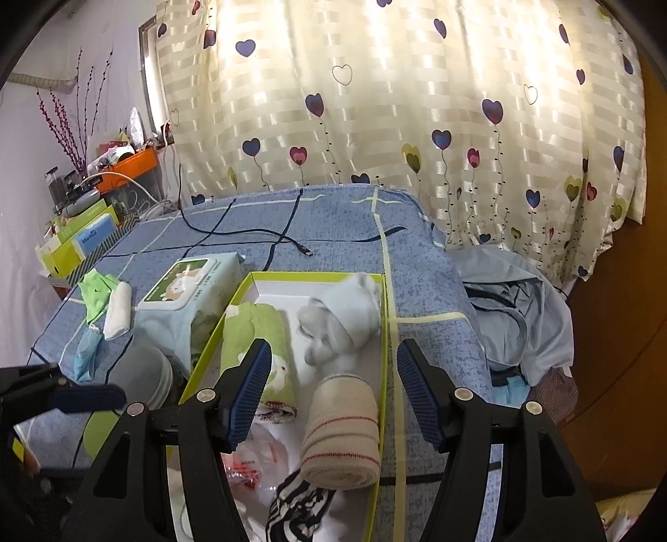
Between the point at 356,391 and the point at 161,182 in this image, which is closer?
the point at 356,391

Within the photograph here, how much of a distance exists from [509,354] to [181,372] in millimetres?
609

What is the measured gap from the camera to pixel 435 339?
0.22m

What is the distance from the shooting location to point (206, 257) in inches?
10.75

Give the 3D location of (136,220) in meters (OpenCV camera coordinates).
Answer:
(-0.599, -0.182, 0.604)

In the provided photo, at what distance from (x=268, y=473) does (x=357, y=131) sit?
0.60 meters

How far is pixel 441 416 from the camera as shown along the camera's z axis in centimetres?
6.6

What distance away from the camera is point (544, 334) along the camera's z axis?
0.42 m

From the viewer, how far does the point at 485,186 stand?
544 mm

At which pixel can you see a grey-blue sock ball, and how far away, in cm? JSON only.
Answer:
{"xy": [345, 313], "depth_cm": 21.4}

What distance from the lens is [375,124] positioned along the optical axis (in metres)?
0.50

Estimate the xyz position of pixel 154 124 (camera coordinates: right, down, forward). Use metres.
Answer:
(-0.628, -0.551, 0.621)

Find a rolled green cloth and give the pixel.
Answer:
(259, 334)

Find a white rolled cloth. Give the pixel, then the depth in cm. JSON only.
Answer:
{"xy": [117, 309], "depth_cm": 27.4}

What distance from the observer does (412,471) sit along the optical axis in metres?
0.14

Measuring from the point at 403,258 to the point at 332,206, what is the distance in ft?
0.64

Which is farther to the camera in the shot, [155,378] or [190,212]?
[190,212]

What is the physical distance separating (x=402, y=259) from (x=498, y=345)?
1.243 ft

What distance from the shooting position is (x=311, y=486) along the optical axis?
4.49 inches

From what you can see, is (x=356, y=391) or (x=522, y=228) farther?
(x=522, y=228)
